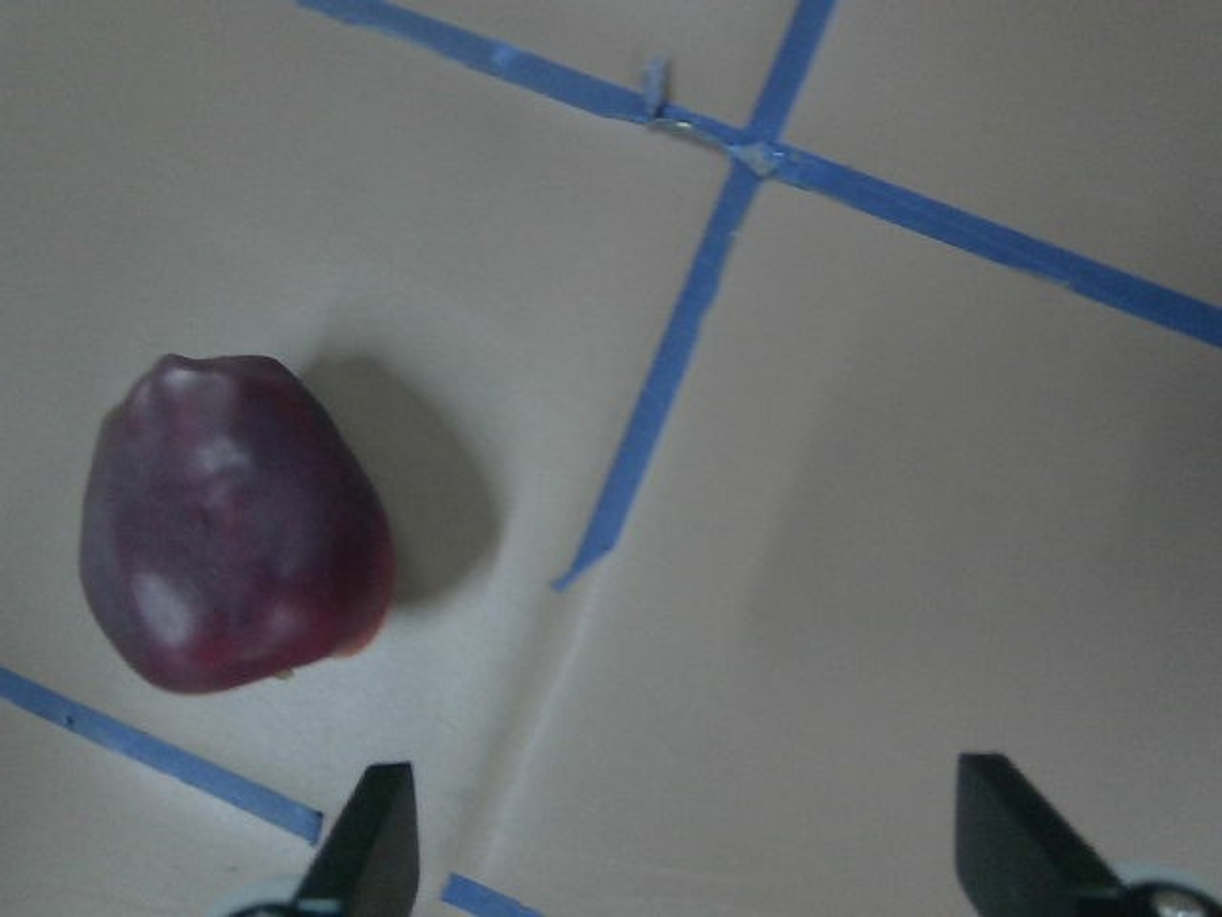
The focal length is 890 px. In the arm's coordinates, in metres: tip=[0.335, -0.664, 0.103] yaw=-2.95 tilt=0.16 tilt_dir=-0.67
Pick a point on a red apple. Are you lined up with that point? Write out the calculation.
Red apple: at (239, 553)
Going straight down, the gripper lands at: (692, 659)
Offset right in the image: about -0.111 m
Offset up in the image: about 0.037 m
Image right, in the arm's axes = (cos(yaw), sin(yaw)) = (cos(-2.95), sin(-2.95)) = (-0.982, -0.190)
Image up, in the arm's axes = (-sin(yaw), cos(yaw)) = (0.190, -0.982)
Move = offset right * image right + offset up * image up = -0.111 * (-0.982, -0.190) + 0.037 * (0.190, -0.982) = (0.116, -0.015) m
Target = tip + move = (0.335, -0.664) + (0.116, -0.015) = (0.451, -0.679) m
Distance to move = sqrt(0.116^2 + (-0.015)^2) = 0.117 m
Lined up (within 0.02 m)? 0.117 >= 0.02, so no
